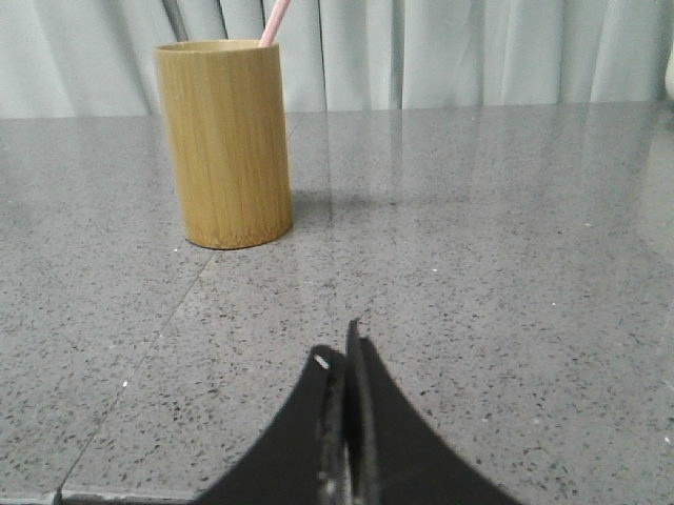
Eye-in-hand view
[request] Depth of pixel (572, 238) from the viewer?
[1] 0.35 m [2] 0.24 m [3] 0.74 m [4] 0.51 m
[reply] 1
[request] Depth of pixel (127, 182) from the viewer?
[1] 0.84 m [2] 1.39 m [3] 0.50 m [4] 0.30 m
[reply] 3
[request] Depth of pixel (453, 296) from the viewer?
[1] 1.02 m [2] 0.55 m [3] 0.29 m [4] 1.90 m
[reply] 3
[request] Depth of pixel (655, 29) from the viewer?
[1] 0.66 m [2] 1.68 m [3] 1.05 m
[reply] 1
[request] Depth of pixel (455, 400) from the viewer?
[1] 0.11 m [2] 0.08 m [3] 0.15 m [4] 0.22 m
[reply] 4
